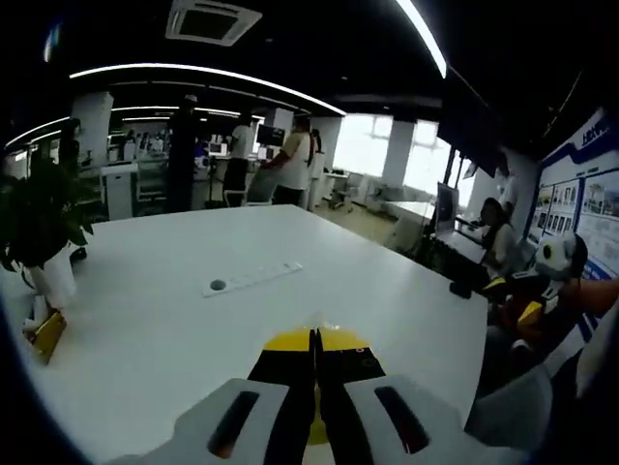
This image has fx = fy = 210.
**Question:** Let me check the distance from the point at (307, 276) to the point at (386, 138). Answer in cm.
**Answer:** Best guess: 529.3cm.

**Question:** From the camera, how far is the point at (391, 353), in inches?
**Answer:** Roughly 13.3in from the viewpoint.

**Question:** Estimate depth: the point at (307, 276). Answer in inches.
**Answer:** The point at (307, 276) sits about 22.1in away.

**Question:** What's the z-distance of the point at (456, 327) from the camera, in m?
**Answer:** I'd say 0.411m.

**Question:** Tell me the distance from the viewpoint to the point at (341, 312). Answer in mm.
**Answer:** I'd say 444mm.

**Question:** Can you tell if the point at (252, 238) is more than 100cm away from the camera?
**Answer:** No.

